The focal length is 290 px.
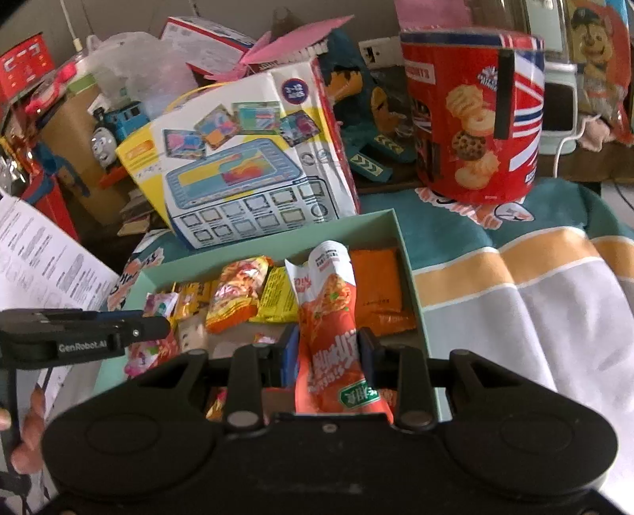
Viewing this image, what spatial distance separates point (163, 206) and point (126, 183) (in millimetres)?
397

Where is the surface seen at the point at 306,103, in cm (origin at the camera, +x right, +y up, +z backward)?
(-2.5, 17.4, -29.1)

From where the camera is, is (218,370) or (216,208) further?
(216,208)

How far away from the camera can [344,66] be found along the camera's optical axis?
487mm

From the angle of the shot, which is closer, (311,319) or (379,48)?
(311,319)

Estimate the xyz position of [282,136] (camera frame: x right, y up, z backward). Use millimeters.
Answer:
(-55, 149, -327)

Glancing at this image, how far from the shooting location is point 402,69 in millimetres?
664

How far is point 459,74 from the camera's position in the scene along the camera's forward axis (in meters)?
0.242

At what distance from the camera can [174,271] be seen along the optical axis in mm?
393

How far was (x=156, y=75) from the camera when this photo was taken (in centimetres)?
47.9

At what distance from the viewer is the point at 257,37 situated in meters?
0.612

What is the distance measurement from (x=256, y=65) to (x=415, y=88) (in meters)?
0.400

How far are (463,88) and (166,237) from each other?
1.940 ft

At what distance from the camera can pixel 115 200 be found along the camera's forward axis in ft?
2.104

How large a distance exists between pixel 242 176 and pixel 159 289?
0.227m

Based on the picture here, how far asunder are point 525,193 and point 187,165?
0.476 metres

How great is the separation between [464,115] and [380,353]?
296mm

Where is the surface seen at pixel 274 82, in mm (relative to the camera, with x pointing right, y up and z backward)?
(-59, 194, -274)

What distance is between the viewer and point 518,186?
0.327m

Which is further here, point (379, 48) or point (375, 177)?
point (379, 48)

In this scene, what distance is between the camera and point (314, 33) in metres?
0.485

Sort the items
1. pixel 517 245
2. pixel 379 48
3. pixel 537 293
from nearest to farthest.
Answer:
1. pixel 537 293
2. pixel 517 245
3. pixel 379 48

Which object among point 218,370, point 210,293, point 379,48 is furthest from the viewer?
point 379,48
